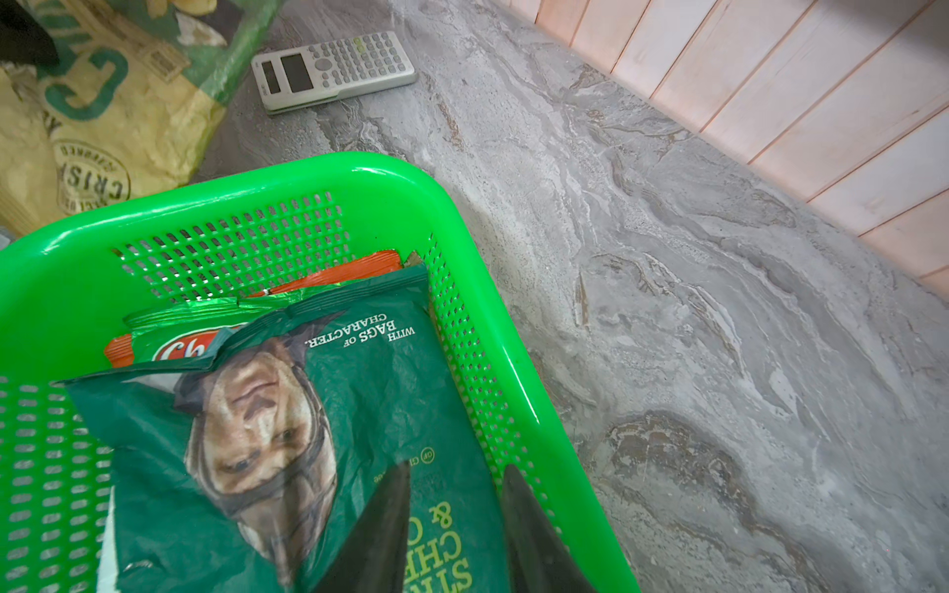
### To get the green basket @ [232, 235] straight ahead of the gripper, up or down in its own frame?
up

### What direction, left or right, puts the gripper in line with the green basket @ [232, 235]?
left

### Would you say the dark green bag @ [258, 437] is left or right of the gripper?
left

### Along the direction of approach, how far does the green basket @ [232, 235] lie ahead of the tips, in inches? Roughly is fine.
approx. 6 in

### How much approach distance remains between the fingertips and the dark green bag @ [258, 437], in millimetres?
approx. 58 mm

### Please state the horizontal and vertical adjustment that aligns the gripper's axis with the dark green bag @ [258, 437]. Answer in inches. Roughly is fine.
4 in to the left / 2 in down

